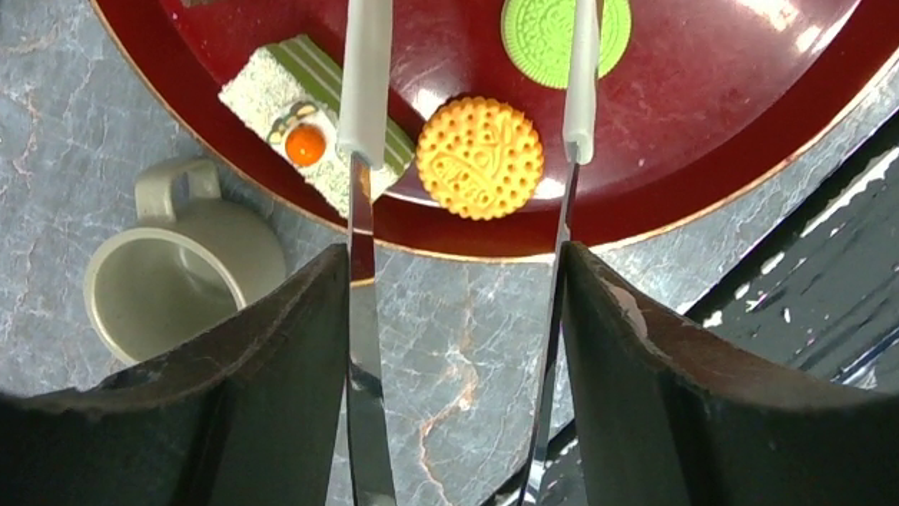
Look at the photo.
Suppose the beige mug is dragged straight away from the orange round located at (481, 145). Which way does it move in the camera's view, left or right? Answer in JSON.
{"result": "left"}

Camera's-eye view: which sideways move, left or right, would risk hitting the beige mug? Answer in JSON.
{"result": "left"}

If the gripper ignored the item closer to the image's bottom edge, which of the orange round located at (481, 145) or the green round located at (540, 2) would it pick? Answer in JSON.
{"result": "the green round"}

